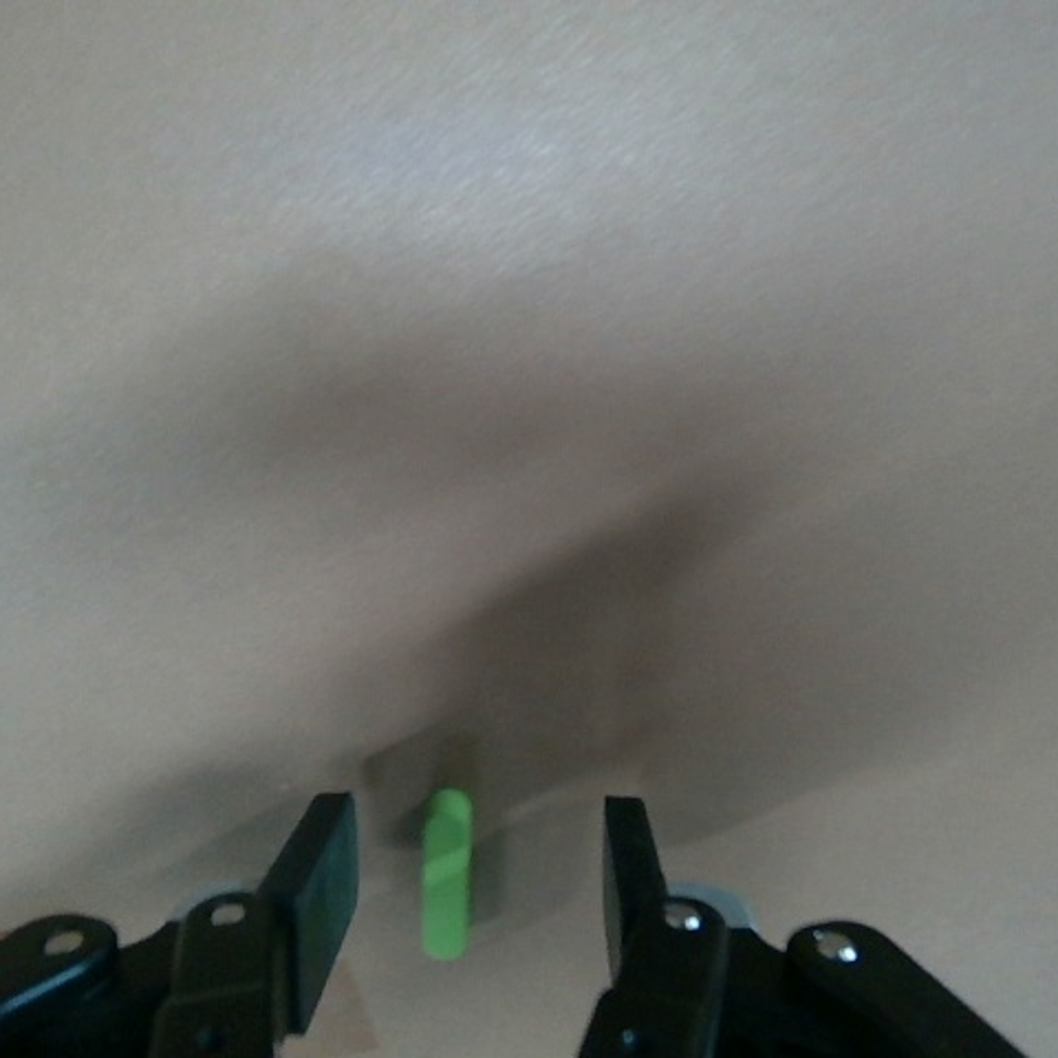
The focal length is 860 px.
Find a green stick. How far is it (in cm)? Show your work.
Position in the image: (448, 873)
Opposite edges: (447, 787), (447, 959)
Size in the image = 959 − 787 = 172 px
Physical size ≈ 3.3 cm
Depth = focal length × physical size ÷ size in the image = 860 × 3.3 ÷ 172 = 16.5 cm
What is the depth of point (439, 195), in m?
0.135
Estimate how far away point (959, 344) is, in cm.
14.2
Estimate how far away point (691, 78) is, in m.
0.131
